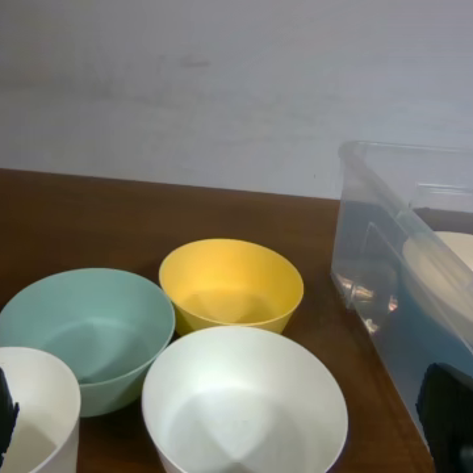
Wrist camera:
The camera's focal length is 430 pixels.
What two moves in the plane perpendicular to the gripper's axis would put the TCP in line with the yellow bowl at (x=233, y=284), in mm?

right by 12 and down by 148

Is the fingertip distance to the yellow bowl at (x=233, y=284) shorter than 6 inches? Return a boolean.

false

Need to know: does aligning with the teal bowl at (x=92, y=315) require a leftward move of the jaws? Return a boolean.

true

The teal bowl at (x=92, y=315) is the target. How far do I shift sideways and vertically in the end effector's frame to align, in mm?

left by 105 and down by 139

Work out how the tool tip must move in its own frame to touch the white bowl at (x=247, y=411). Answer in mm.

right by 18, down by 160 and forward by 136

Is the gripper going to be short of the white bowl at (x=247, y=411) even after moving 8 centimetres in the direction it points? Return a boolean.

true

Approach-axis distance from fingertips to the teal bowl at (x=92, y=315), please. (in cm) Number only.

21.4

